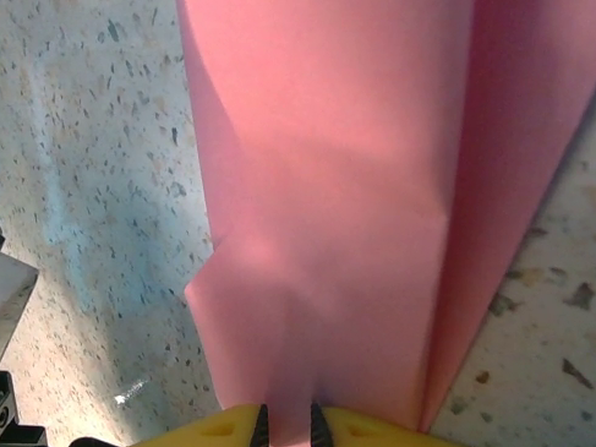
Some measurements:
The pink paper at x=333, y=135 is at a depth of 0.070 m.
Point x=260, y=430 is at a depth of 0.080 m.
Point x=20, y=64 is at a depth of 0.149 m.
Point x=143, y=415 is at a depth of 0.154 m.
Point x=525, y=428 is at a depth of 0.064 m.
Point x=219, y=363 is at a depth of 0.107 m.
